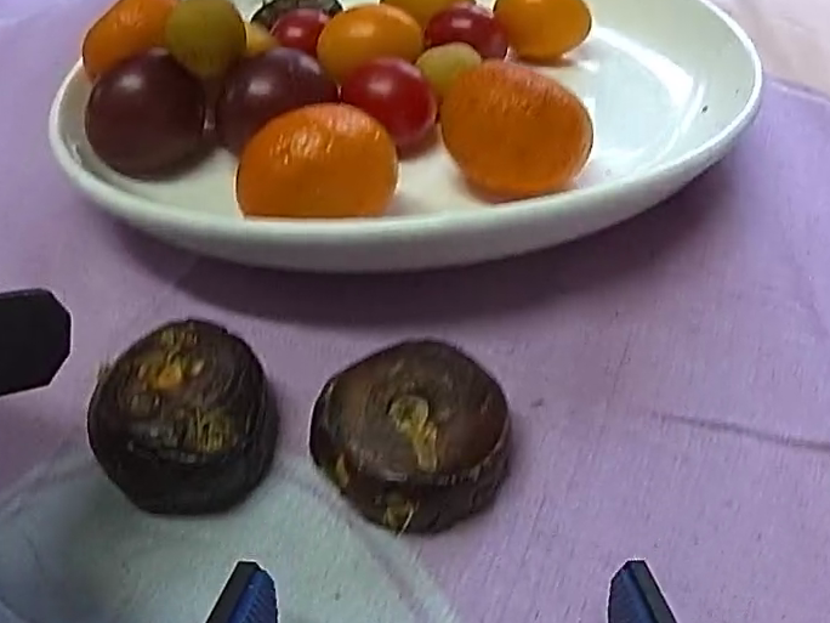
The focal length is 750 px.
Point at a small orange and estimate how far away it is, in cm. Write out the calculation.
Location: (322, 162)
Endpoints: (240, 161), (397, 161)
Apparent size = 397 − 240 = 157 px
True size ≈ 4.0 cm
Depth = focal length × true size / apparent size = 750 × 4.0 / 157 = 19.1 cm
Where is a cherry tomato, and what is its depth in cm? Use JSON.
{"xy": [295, 29], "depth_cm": 26.0}
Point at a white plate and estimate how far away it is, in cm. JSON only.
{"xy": [666, 74], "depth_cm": 26.3}
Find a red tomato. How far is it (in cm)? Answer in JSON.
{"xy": [456, 24], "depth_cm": 25.0}
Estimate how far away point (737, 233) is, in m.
0.215
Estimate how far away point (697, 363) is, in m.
0.183
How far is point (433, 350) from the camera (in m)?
0.160
